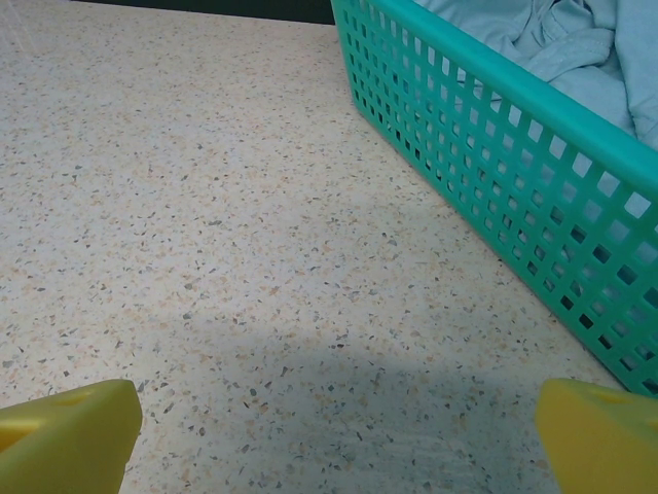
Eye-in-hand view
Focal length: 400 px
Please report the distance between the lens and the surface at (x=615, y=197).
About 12.3 centimeters.

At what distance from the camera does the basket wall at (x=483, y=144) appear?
About 17.4 centimeters.

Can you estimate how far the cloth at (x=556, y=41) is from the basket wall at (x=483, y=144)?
About 15.5 centimeters.

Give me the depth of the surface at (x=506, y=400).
About 17.0 centimeters.

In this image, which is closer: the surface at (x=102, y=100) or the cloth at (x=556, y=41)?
The cloth at (x=556, y=41).

